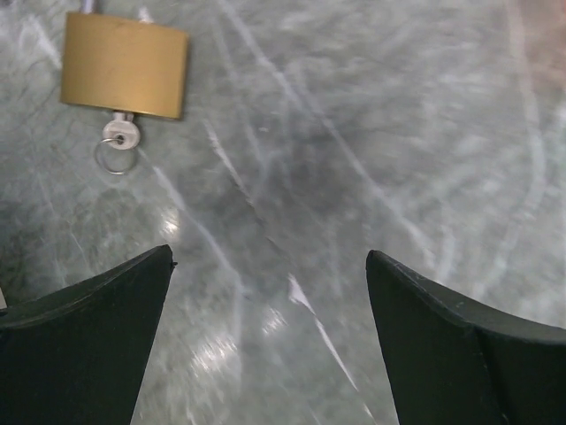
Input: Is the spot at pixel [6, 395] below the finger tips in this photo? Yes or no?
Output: Yes.
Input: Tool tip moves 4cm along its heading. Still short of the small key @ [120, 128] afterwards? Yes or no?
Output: Yes.
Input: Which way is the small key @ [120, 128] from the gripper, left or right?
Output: To reach the small key @ [120, 128], the hand has to go left.
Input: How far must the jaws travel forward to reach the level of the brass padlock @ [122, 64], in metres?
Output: Projected onto the approach axis, the distance from the fingertips to the brass padlock @ [122, 64] comes to 0.105m.
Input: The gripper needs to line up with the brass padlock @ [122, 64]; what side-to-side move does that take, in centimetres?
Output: With respect to the gripper tips, the lateral displacement of the brass padlock @ [122, 64] is 8.5cm left.
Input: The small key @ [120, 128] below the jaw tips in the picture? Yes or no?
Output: No.
